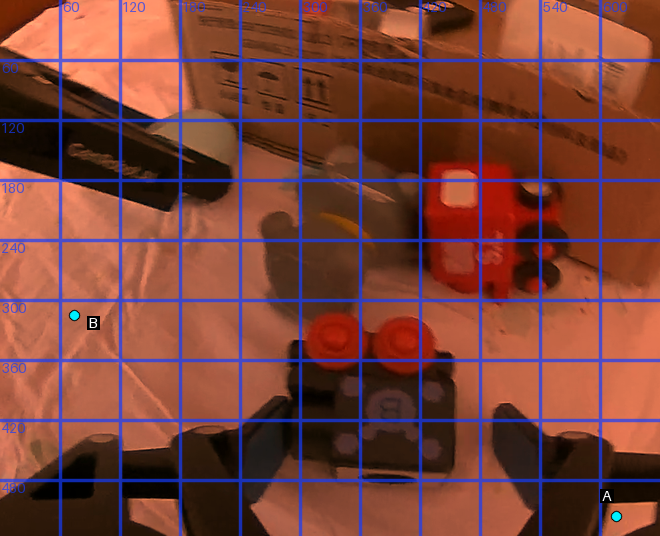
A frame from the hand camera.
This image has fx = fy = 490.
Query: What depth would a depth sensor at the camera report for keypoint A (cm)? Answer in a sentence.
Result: It's roughly 12.7 cm from the lens.
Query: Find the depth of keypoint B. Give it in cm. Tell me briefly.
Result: Looks like 19.1 cm.
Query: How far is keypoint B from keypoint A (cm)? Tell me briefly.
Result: approx 22.1 cm
